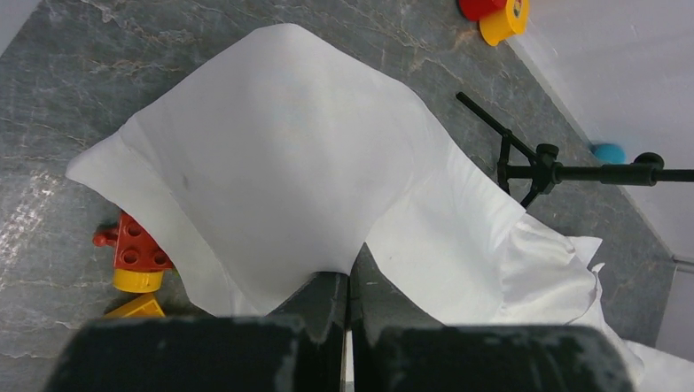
i need the depth for the surface at (686, 155)
Say it as you would aloud.
fifty-three centimetres
Is the surface at (124, 387) nearer the camera than the surface at (326, 99) is? Write 1 for yes and 0 for no.
1
Length of the straight line joining the surface at (326, 99) and the surface at (271, 222)? Say it as you would aloud.
five centimetres
Estimate how far from the lens the surface at (580, 85) is. Say it as you would aloud.
fifty centimetres
Given the surface at (271, 222) and the surface at (149, 258), return the one closer to the camera.
the surface at (271, 222)
